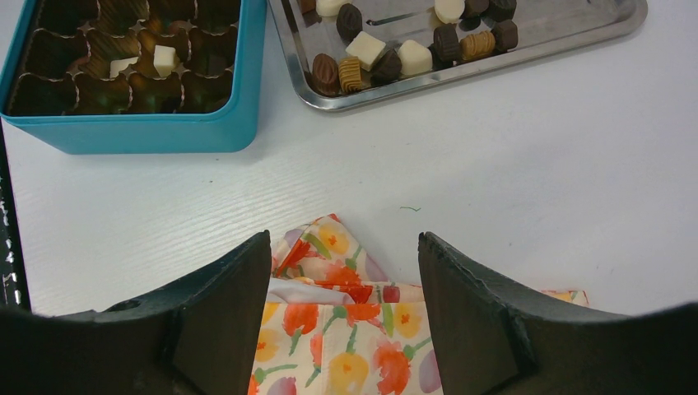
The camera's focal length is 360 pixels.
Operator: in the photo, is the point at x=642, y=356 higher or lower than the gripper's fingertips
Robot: Lower.
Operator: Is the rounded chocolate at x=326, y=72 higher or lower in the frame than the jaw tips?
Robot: Higher.
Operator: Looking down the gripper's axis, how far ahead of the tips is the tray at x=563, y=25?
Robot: Approx. 27 centimeters.
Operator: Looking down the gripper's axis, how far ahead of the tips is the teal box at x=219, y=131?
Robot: Approx. 13 centimeters.
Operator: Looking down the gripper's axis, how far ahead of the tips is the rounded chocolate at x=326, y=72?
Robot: Approx. 21 centimeters.
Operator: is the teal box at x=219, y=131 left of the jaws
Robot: Yep
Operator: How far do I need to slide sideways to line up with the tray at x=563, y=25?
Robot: 21 centimeters to the right.
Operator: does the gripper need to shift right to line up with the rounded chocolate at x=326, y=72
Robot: Nope
